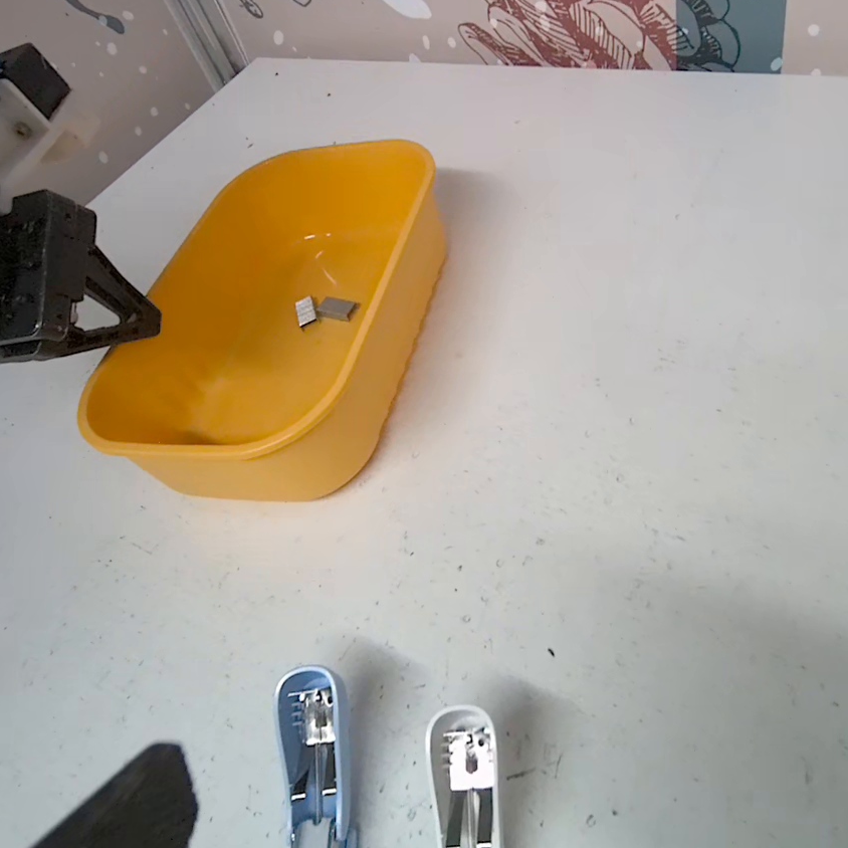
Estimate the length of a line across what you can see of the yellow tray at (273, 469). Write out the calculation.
True size ≈ 25.0 cm
Edge pixels: (190, 495), (375, 142)
Size in pixels = sqrt((375 - 190)^2 + (495 - 142)^2) = 399 px
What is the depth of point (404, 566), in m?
0.34
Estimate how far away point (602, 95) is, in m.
0.57
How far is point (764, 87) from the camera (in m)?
0.52
